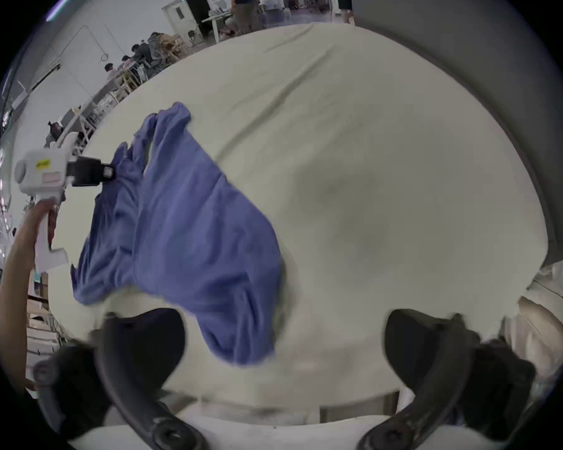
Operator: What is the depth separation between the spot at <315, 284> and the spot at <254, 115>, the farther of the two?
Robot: It's 9.6 centimeters deeper.
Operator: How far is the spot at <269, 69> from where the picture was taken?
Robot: Roughly 31.9 centimeters.
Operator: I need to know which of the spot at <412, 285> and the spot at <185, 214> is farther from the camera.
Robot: The spot at <185, 214> is further away.
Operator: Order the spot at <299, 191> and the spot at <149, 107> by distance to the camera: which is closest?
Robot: Pretty sure it's the spot at <299, 191>.
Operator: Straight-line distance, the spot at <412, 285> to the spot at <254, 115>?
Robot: About 31.8 centimeters, straight-line.
